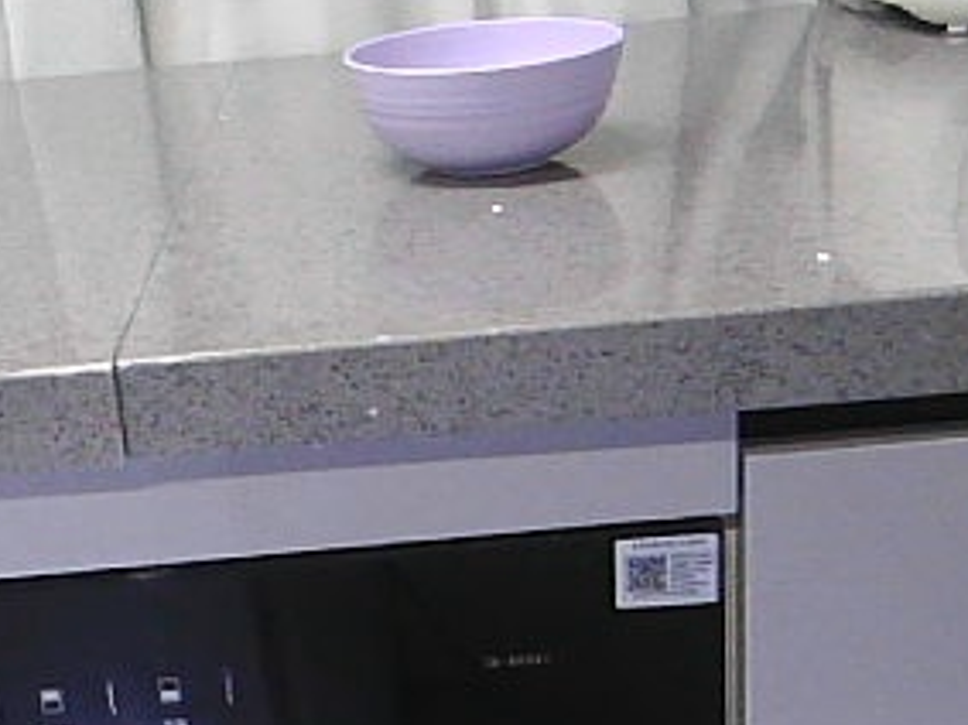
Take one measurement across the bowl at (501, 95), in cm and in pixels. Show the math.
Real size ~ 11.1 cm
Endpoints: (369, 109), (611, 85)
Apparent size = sqrt((611 - 369)**2 + (109 - 85)**2) = 243 px
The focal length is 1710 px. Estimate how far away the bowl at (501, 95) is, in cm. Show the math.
Depth = focal length * real size / apparent size = 1710 * 11.1 / 243 = 78.1 cm
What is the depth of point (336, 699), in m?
0.681
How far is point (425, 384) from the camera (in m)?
0.609
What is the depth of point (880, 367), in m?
0.606
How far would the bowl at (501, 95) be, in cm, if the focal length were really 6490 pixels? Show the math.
Depth = focal length * real size / apparent size = 6490 * 11.1 / 243 = 296.5 cm
